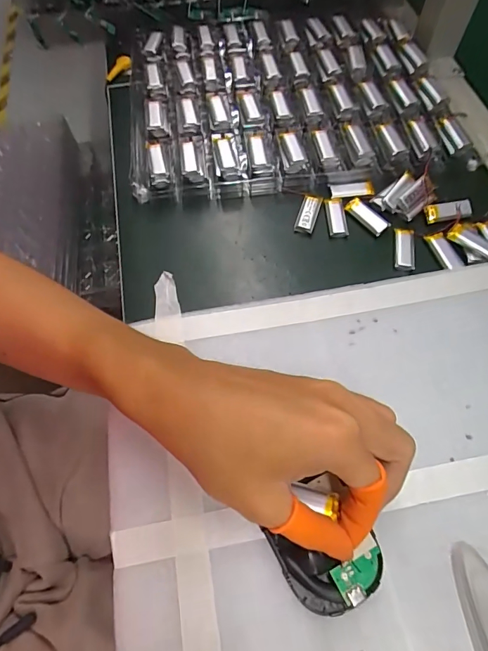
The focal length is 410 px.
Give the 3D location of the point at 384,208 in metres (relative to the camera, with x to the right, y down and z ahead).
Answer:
(0.124, -0.103, 0.360)

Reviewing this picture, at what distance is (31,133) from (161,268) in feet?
1.447

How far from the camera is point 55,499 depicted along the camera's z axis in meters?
0.341

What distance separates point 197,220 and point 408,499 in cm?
27.1

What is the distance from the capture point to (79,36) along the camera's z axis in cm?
47.3

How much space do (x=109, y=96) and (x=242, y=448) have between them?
452mm

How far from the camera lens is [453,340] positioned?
0.969 ft

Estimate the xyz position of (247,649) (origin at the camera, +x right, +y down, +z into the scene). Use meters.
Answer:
(0.002, 0.170, 0.215)

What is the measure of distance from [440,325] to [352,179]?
0.524 feet

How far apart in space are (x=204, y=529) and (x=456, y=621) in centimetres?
14.5

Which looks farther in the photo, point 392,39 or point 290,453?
point 392,39

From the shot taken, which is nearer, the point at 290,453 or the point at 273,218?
the point at 290,453

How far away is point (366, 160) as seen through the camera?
1.218 feet

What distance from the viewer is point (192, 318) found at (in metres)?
0.302

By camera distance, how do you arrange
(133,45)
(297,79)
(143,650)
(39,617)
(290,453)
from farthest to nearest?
(133,45)
(297,79)
(39,617)
(143,650)
(290,453)

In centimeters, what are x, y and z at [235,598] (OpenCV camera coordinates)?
(-0.5, 15.0, 22.5)

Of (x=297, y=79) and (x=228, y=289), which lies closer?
(x=228, y=289)

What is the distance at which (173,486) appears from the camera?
0.248 metres

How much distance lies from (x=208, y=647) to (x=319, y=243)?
0.287 m

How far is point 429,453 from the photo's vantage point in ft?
0.855

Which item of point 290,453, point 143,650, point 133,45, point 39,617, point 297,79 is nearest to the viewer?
point 290,453

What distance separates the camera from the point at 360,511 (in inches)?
8.29

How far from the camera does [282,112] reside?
386mm
